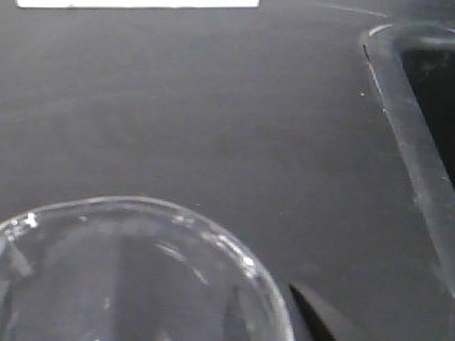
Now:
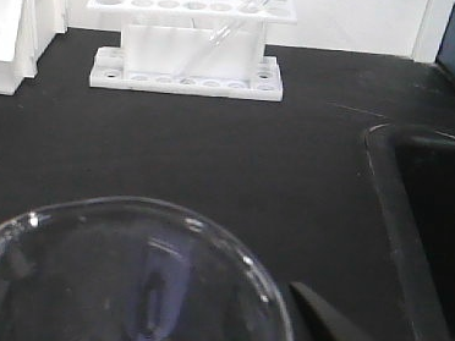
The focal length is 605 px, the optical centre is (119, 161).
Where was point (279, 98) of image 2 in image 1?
[255, 2]
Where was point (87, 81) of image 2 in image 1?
[14, 0]
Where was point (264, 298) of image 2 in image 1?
on the gripper
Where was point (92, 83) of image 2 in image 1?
[21, 3]
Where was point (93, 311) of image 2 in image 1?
moved
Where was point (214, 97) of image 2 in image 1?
[175, 8]
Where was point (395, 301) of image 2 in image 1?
[428, 266]
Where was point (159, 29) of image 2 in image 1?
out of view
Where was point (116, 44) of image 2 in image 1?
out of view
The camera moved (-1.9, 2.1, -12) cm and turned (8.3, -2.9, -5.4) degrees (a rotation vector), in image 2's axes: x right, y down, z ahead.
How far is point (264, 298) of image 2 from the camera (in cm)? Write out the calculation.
Same point in image 1: it moves with the camera, so can't triangulate
Depth by eye ≈ 11.0 cm
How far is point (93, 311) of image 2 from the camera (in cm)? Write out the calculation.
Same point in image 1: it moved, so can't triangulate
Depth by eye ≈ 13.1 cm
